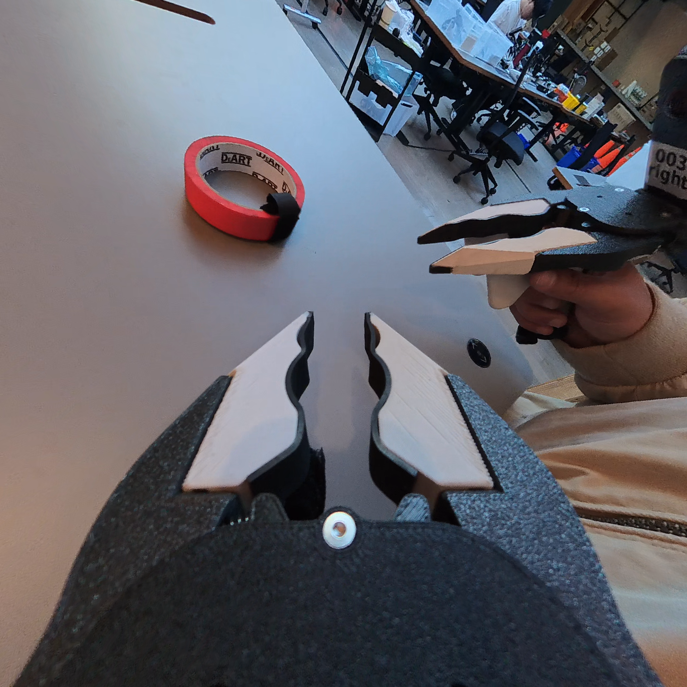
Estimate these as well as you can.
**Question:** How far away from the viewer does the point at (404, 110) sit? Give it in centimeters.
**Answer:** 258.1

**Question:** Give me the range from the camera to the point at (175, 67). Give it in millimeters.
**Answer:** 303

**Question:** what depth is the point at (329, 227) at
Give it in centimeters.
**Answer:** 30.3

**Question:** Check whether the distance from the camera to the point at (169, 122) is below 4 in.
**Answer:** no

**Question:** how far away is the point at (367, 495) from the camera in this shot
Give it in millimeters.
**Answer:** 200

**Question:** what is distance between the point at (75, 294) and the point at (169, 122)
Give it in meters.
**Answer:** 0.196

